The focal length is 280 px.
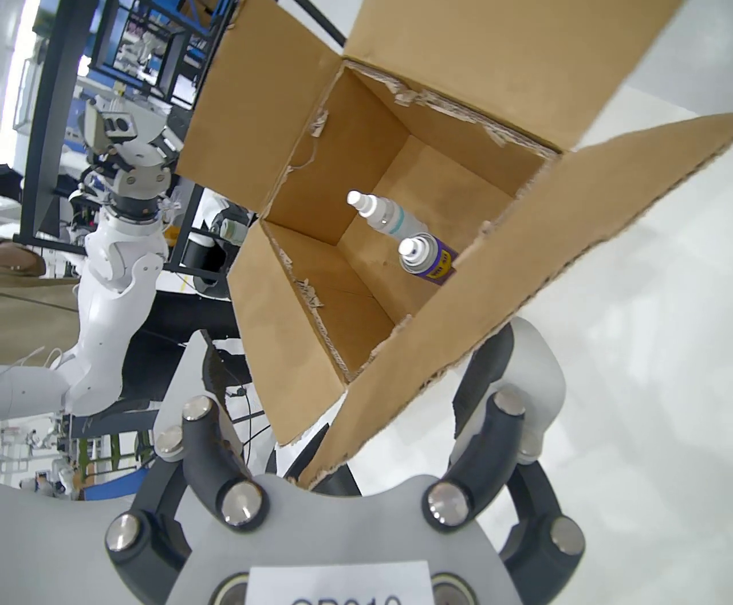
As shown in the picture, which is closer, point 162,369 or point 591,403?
point 591,403

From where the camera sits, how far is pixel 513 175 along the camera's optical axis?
0.824 feet

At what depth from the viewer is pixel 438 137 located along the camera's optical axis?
0.326m

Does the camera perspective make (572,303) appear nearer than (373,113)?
Yes

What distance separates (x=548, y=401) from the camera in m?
0.074

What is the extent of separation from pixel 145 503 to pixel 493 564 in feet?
0.271

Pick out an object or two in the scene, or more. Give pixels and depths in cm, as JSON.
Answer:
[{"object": "purple-labelled spray can", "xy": [426, 258], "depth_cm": 27.7}, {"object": "white spray bottle", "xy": [381, 213], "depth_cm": 31.9}]

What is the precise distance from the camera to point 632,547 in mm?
215

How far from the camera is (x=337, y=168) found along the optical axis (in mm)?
419

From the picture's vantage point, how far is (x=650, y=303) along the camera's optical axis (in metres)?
0.233

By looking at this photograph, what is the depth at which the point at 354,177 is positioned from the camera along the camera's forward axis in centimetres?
44.2

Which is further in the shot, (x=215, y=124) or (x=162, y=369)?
(x=162, y=369)

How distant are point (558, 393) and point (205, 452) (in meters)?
0.095

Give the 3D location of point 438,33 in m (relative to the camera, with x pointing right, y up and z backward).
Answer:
(0.069, 0.224, -0.220)

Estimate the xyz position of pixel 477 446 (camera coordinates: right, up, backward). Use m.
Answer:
(0.029, -0.036, -0.066)

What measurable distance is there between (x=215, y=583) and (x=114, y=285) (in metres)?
0.528

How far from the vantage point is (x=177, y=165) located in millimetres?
345

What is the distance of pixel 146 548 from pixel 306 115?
0.421 metres
